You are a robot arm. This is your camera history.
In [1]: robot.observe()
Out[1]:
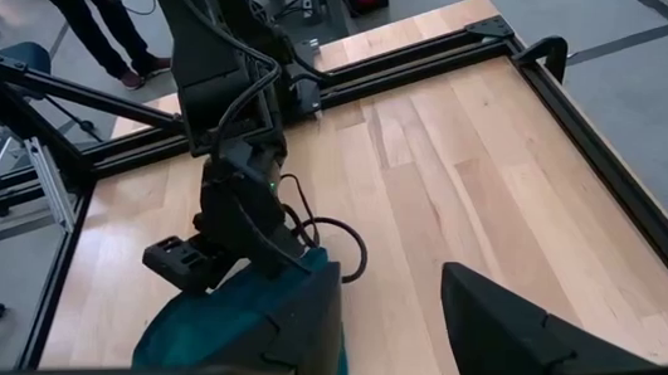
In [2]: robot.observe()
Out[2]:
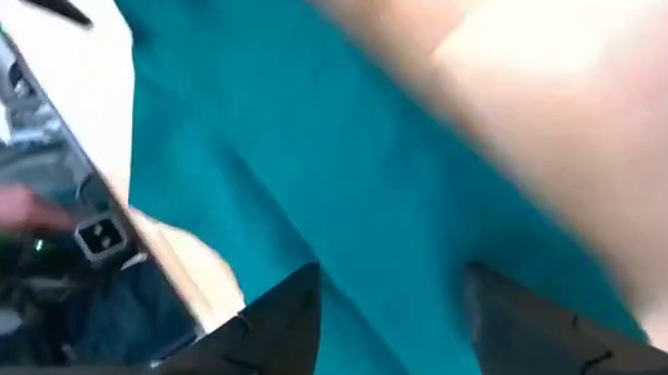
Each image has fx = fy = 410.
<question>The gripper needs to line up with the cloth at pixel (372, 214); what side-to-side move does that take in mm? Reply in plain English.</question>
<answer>It comes to 5 mm to the left.</answer>
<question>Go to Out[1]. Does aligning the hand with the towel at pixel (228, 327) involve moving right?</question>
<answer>No</answer>
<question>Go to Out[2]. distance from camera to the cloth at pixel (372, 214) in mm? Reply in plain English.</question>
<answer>The camera is 159 mm from the cloth at pixel (372, 214).</answer>
